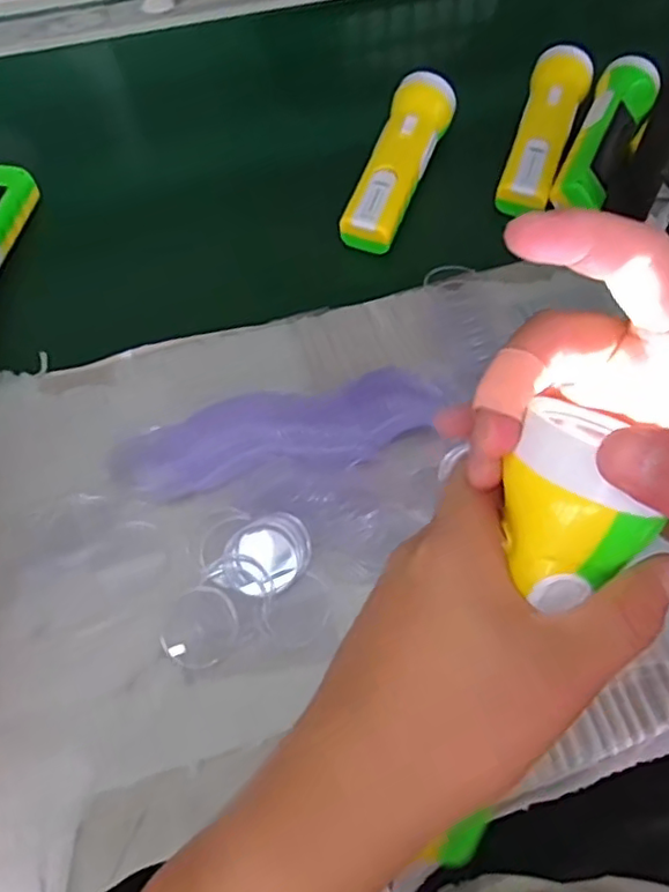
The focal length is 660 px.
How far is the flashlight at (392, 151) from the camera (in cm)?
54.0
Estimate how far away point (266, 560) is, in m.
0.40
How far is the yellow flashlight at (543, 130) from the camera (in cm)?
56.7
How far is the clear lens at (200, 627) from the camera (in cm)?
38.2
